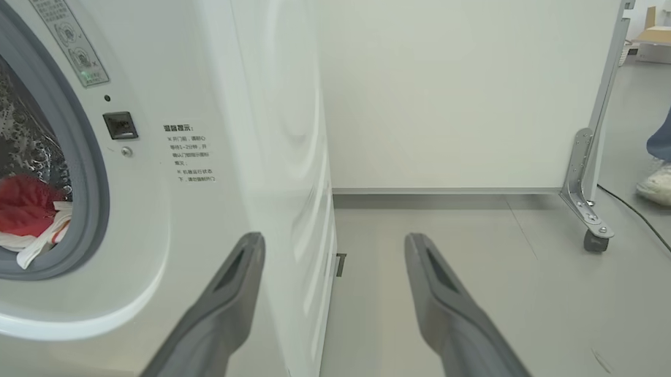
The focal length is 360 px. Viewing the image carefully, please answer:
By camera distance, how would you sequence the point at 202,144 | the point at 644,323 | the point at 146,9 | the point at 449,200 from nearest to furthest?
the point at 146,9 → the point at 202,144 → the point at 644,323 → the point at 449,200

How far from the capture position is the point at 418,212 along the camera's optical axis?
1.05m

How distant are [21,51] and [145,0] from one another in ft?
0.39

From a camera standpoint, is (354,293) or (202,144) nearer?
(202,144)

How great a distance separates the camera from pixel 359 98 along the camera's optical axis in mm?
900

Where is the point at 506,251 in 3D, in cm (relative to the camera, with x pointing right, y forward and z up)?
(40.2, 84.6, -14.9)

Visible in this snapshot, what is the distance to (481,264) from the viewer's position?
0.81 m

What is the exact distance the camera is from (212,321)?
0.07m

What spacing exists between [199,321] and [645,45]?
3947mm

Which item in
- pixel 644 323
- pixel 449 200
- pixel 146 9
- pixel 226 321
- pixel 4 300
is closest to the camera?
pixel 226 321

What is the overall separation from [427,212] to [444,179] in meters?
0.12

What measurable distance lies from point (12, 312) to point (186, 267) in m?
0.29

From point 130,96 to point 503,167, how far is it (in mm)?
880

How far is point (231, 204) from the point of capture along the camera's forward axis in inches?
11.31

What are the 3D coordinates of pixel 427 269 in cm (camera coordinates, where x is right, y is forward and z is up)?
(2.5, 9.6, -2.2)

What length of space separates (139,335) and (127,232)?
0.13m

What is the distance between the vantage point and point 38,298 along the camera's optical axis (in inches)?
15.21

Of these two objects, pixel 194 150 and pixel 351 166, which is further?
pixel 351 166

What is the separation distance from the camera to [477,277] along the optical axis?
775 millimetres

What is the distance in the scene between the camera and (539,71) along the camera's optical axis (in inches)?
32.92

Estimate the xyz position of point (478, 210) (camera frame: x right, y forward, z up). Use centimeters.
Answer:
(39.7, 102.0, -6.3)

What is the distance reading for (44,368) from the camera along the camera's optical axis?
42.2 centimetres

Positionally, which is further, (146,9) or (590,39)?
(590,39)
